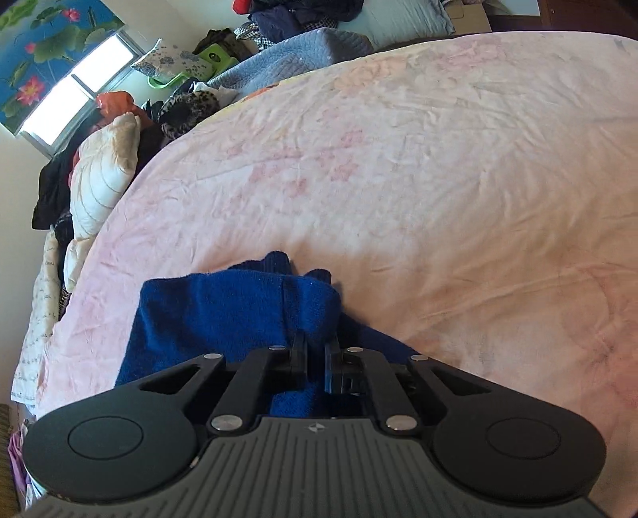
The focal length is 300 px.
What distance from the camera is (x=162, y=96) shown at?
1639mm

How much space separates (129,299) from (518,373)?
0.403 metres

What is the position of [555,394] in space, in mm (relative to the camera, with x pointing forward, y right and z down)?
(93, 110, 58)

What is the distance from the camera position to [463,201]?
165mm

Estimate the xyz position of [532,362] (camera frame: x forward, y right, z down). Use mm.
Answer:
(106, 102, 44)

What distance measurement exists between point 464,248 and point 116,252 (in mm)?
495

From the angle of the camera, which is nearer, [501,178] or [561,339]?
[561,339]

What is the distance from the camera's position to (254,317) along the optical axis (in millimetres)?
154

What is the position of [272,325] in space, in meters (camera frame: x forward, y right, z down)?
(0.148, -0.022, 0.030)

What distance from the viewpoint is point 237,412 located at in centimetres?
6.0

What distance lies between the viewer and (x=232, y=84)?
0.678m

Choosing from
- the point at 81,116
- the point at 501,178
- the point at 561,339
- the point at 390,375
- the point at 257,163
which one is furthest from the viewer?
the point at 81,116

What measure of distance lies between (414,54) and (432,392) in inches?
14.69

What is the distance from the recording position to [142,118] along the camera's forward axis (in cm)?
72.3

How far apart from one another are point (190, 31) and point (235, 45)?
555 millimetres

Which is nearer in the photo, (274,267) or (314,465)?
(314,465)

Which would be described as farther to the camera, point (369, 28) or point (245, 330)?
point (369, 28)

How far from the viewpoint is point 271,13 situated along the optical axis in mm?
999

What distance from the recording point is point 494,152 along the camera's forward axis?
0.167m

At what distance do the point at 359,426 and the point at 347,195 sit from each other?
0.184 meters

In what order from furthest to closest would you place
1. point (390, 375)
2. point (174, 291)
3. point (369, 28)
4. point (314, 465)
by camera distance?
point (369, 28)
point (174, 291)
point (390, 375)
point (314, 465)

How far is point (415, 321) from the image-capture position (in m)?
0.149

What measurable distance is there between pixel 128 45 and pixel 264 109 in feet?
7.736
